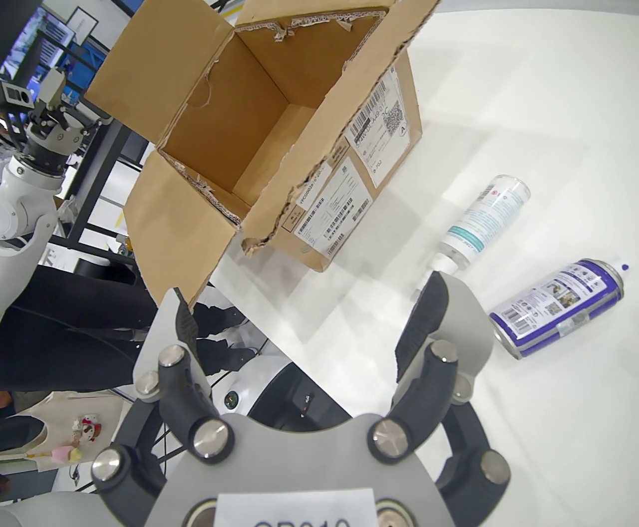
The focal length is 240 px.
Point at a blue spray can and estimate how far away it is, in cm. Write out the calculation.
Pixel: (556, 307)
Edges: (542, 278), (573, 331)
Size in pixels = √((573 − 542)² + (331 − 278)²) = 61 px
Real size ≈ 4.9 cm
Distance from the camera = focal length × real size ÷ size in pixels = 240 × 4.9 ÷ 61 = 19.3 cm
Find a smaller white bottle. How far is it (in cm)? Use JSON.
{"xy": [482, 219], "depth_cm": 23.4}
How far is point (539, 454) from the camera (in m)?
0.190
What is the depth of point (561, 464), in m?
0.179
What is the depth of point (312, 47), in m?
0.299
